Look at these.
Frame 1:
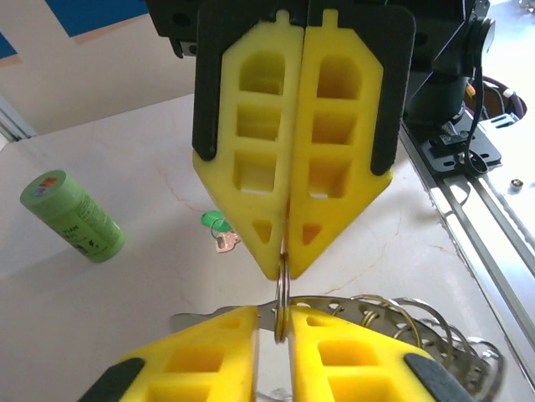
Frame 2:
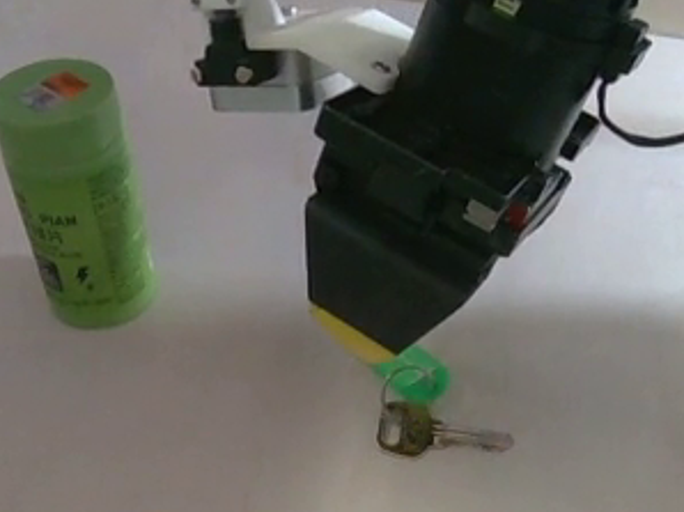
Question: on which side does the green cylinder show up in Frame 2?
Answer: left

